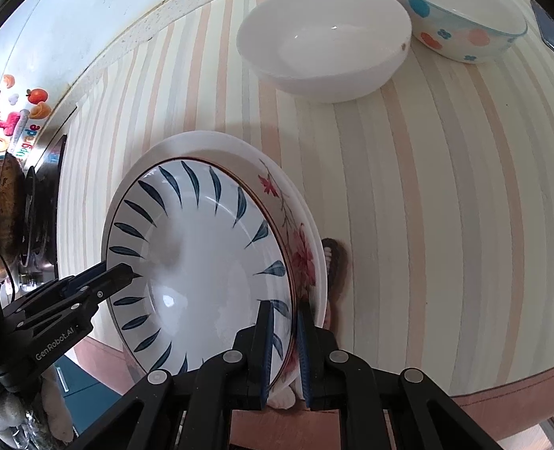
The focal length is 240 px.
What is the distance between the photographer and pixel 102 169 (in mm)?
256

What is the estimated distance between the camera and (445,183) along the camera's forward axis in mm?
128

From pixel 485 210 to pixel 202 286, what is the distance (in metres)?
0.193

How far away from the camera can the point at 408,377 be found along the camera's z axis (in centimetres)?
5.8

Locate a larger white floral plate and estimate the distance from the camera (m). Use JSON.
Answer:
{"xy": [304, 250], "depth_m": 0.116}

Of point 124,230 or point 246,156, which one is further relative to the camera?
point 124,230

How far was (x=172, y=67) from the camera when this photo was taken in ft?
0.722

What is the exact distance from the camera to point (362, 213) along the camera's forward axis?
0.147m

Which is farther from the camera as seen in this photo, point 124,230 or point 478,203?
point 124,230

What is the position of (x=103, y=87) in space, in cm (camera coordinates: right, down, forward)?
(-29.6, -24.5, 29.1)

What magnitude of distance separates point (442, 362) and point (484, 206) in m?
0.108

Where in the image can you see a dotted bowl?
(466,20)

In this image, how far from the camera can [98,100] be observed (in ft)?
0.954

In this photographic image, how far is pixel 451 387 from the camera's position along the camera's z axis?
0.368ft

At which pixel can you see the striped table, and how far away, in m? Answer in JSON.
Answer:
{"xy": [462, 214], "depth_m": 0.123}

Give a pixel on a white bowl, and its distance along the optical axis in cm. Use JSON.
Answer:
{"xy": [323, 41], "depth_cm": 16.1}

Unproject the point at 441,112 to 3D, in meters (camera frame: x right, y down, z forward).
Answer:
(0.113, -0.081, 0.129)

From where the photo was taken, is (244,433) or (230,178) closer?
(230,178)

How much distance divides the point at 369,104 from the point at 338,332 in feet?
0.514

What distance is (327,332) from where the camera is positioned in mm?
89

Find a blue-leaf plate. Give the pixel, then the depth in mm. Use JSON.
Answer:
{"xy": [204, 263], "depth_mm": 148}

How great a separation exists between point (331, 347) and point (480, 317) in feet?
0.398
